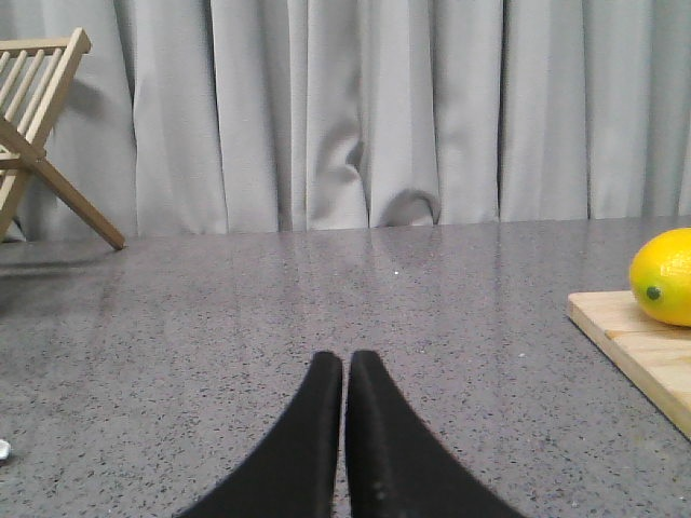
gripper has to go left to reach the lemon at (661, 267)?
nope
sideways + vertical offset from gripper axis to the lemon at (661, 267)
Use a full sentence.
Aligning the claw with the lemon at (661, 267) in the end effector's frame takes 198 mm to the right and 62 mm down.
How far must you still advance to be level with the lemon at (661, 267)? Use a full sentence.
Along the tool axis, the lemon at (661, 267) sits beyond the tool tip by 205 mm.
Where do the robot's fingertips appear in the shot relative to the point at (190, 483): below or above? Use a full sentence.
The robot's fingertips appear above the point at (190, 483) in the shot.
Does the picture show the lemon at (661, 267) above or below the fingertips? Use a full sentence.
The lemon at (661, 267) appears above the fingertips in the picture.
